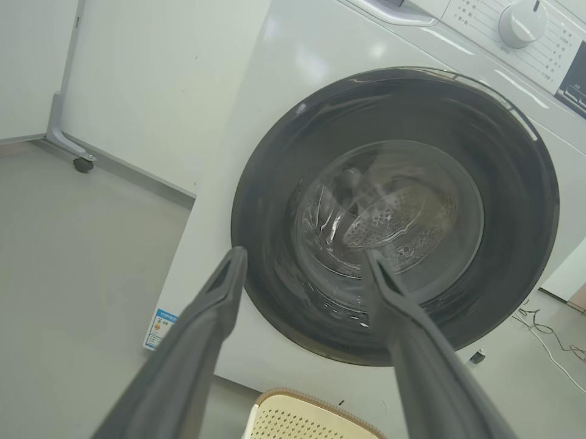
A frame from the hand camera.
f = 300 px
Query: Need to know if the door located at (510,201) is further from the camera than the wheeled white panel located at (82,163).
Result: no
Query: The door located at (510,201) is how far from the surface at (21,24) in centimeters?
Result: 123
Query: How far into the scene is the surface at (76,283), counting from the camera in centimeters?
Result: 70
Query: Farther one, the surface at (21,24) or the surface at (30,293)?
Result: surface at (21,24)
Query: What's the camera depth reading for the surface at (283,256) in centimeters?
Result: 49
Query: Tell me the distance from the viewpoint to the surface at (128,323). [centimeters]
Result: 67
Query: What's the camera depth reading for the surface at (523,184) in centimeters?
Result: 41
